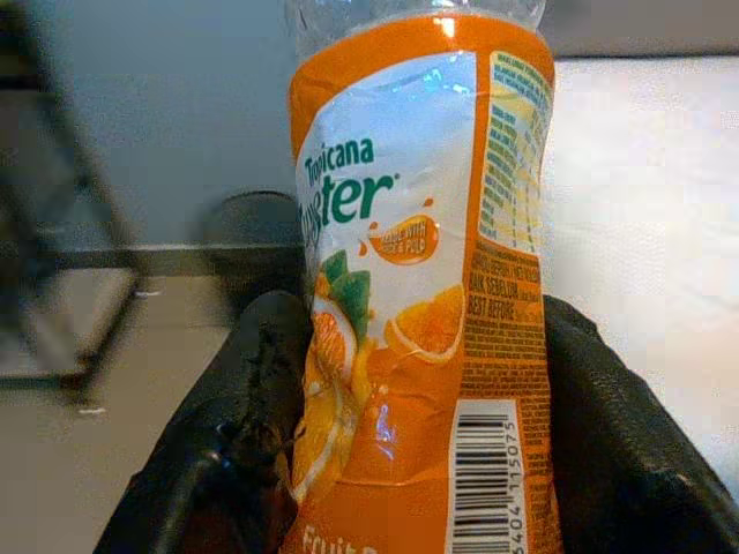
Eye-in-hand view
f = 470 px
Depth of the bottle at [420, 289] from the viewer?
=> I'd estimate 6.7 cm.
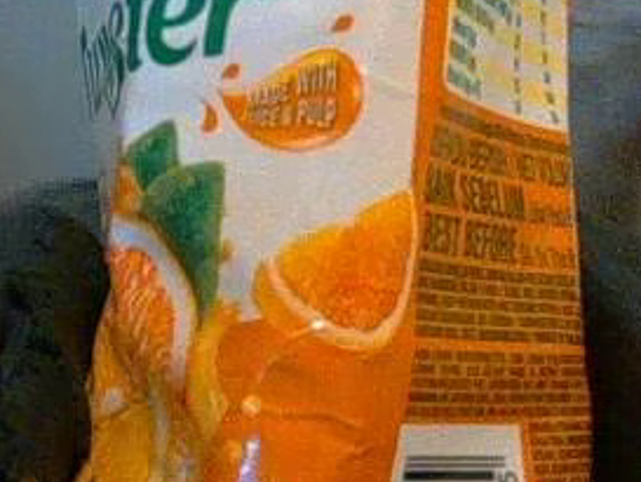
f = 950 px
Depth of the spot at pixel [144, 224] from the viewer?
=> I'd estimate 7.0 cm.
